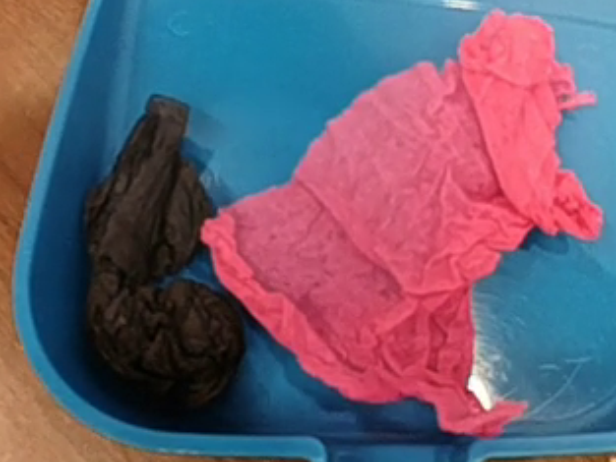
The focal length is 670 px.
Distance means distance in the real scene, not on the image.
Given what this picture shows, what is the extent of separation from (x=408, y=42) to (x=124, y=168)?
62 millimetres

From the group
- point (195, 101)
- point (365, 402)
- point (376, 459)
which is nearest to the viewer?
point (376, 459)

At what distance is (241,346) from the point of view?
0.104m

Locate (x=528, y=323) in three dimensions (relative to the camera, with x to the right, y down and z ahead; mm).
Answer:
(38, 17, 112)

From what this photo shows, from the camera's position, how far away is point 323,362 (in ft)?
0.335

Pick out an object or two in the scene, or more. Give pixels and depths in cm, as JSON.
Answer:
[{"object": "dustpan", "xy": [252, 52], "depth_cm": 13.0}, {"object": "black scrap", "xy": [152, 278], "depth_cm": 11.1}, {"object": "pink scrap", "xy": [408, 229], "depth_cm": 10.6}]

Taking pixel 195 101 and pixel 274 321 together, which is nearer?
pixel 274 321

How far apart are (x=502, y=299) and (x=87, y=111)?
81 millimetres

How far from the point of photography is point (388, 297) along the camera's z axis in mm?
105

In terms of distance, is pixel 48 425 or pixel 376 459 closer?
pixel 376 459

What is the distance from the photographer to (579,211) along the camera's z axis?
111 mm

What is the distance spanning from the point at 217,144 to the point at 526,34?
0.203 feet

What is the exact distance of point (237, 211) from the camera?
0.112 meters

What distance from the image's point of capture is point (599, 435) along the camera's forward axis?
81 millimetres

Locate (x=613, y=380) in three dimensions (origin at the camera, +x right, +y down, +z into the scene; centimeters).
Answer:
(5.4, 2.8, 10.9)

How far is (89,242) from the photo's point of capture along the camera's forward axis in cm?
11.0

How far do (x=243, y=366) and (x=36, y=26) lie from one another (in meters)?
0.088

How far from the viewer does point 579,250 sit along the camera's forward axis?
4.57 inches
